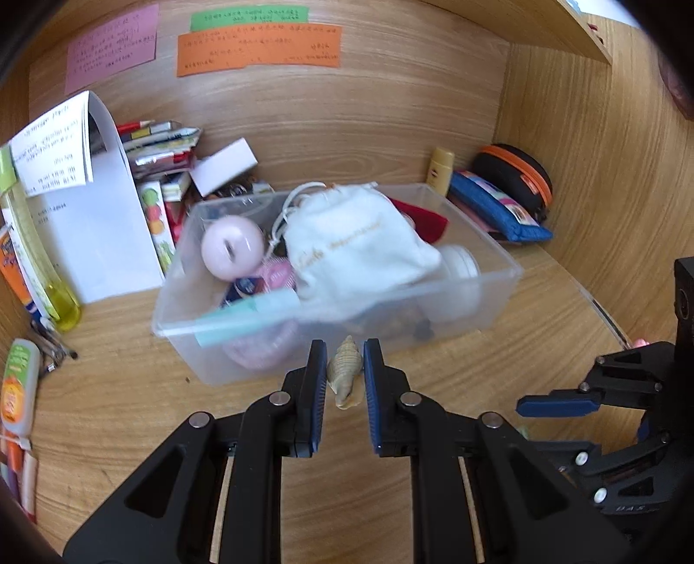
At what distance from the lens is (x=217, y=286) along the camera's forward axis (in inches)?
9.17

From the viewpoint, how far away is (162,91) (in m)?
0.204

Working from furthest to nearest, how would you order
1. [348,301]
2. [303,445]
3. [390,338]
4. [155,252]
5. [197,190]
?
[197,190]
[155,252]
[390,338]
[348,301]
[303,445]

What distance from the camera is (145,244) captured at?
0.209 m

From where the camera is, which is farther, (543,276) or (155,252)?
(543,276)

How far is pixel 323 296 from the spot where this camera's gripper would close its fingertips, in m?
0.059

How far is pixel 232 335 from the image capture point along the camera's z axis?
0.137 metres

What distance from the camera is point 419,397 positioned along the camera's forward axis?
0.079m

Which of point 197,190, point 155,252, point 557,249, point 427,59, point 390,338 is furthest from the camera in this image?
point 557,249

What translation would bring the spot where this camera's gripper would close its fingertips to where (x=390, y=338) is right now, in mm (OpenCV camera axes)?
(32, 8, 59)

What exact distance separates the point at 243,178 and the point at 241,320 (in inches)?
8.72

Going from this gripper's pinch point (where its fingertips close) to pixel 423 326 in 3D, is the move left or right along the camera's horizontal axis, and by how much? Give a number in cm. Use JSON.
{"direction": "right", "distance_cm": 5.7}

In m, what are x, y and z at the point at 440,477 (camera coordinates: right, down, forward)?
(0.022, 0.047, 0.048)

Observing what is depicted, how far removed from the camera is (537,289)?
0.943ft

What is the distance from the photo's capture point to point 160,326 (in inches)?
4.67

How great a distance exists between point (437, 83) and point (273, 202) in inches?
12.87

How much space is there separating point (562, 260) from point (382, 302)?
0.389m

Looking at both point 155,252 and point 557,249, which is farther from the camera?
point 557,249

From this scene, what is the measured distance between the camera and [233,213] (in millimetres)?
246

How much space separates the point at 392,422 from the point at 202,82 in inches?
14.73

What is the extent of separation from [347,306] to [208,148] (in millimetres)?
292

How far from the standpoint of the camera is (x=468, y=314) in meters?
0.202

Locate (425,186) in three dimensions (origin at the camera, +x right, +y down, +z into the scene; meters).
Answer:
(0.091, -0.108, 0.287)

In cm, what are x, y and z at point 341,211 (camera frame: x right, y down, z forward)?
(-0.4, -4.6, 17.5)

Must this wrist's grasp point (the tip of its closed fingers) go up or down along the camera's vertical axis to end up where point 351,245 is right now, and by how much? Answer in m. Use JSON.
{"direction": "up", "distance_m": 0.057}

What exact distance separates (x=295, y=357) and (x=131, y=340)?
166 millimetres

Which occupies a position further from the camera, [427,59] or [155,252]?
[427,59]
